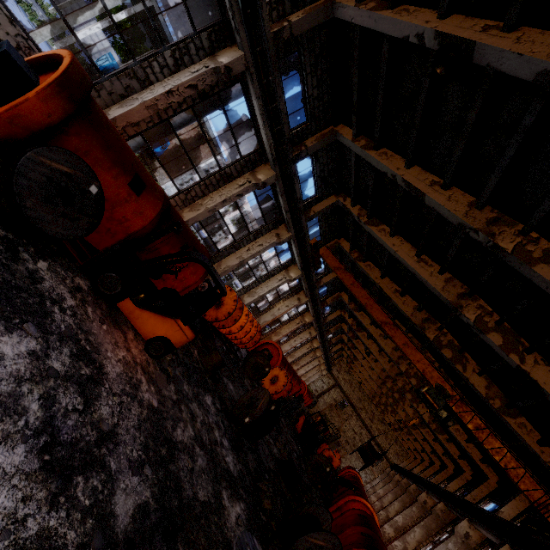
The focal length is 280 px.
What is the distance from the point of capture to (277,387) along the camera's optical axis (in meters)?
18.1

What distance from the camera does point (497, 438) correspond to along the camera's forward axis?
40.0ft

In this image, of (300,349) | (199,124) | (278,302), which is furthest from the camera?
(300,349)

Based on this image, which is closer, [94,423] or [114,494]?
[114,494]

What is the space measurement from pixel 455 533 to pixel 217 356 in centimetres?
1672

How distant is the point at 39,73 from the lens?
5.77m

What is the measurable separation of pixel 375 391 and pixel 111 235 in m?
40.9

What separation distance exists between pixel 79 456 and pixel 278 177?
38.3ft

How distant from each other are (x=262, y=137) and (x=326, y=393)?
46425 mm

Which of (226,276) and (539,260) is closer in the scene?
(539,260)

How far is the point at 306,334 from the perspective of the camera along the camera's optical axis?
31.4 m

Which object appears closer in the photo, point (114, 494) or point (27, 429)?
point (27, 429)

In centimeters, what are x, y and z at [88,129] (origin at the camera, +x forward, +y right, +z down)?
(539, -366, -286)

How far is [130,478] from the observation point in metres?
4.07

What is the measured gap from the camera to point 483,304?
39.0 ft

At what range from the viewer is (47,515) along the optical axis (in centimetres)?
292

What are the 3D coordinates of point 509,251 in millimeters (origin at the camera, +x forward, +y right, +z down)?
(8320, 7085, -715)

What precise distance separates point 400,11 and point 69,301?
1102 centimetres

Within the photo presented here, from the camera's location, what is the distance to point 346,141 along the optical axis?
1270cm

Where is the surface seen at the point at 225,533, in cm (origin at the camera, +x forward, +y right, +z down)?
(550, -99, 516)

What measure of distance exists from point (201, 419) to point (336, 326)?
3027cm

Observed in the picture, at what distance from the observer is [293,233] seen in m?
16.1

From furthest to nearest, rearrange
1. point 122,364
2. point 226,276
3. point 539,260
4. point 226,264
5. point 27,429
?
point 226,276 → point 226,264 → point 539,260 → point 122,364 → point 27,429
